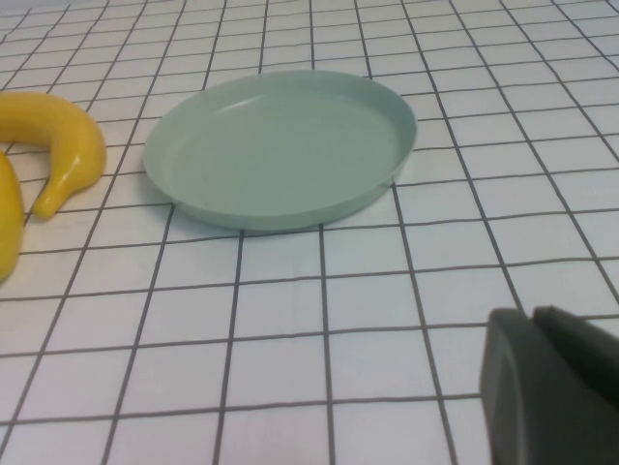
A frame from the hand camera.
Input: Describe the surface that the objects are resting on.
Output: White tiles with dark grid lines
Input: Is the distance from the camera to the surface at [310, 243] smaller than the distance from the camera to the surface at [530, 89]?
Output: yes
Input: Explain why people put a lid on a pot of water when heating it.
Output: A lid traps heat and steam, so the water boils sooner.
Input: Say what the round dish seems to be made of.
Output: It seems to be made of smooth plastic.
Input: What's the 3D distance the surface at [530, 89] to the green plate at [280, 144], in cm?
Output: 21.4 cm
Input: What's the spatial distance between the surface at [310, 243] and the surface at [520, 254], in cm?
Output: 11.7 cm
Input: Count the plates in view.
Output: There is one plate in view.
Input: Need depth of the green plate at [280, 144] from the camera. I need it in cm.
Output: 42.0 cm
